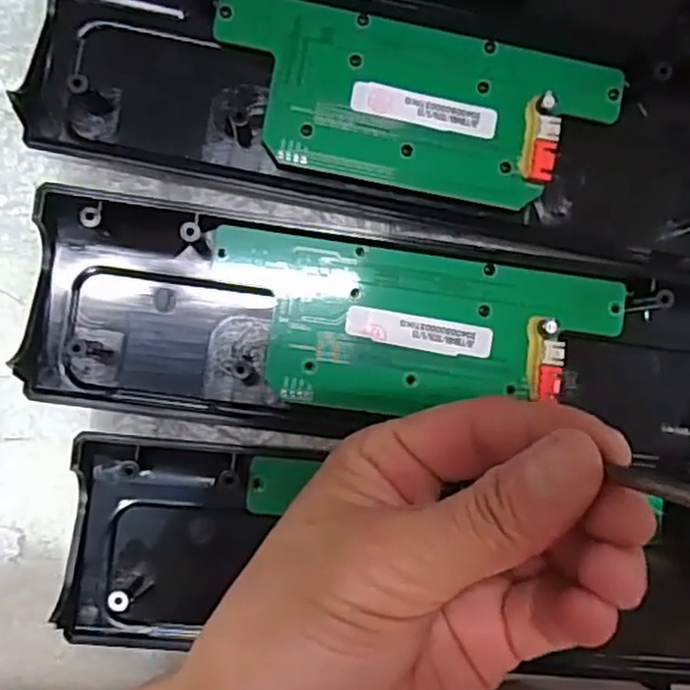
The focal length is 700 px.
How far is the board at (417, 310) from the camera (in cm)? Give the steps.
Opposite edges: (213, 270), (621, 331)
Actual span ≈ 13.8 cm
Apparent span = √((621 − 213)² + (331 − 270)²) = 413 px
Depth = focal length × actual span ÷ apparent span = 700 × 13.8 ÷ 413 = 23.4 cm
